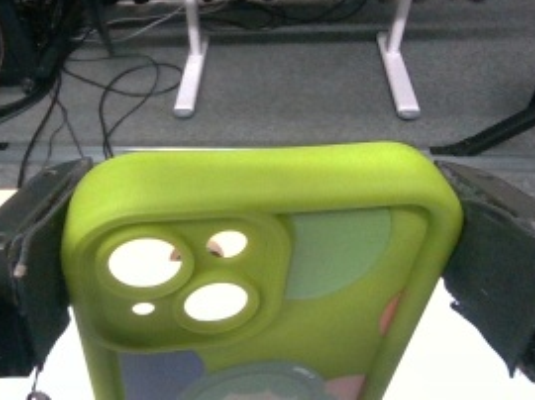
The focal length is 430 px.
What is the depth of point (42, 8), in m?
1.632
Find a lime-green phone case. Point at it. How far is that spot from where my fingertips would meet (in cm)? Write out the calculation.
Where the fingertips would meet: at (249, 186), depth: about 11.2 cm
Lime-green phone case: at (254, 258), depth: about 7.7 cm
Forward = object depth - fingertip depth = 7.7 - 11.2 = -3.5 cm
Right of the fingertips: about -0.2 cm
Down from the fingertips: about 1.1 cm
Straight-line distance = sqrt(forward^2 + right^2 + down^2) = sqrt((-3.5)^2 + (-0.2)^2 + 1.1^2) = 3.7 cm
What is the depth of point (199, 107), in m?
1.544
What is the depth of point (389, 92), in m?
1.523
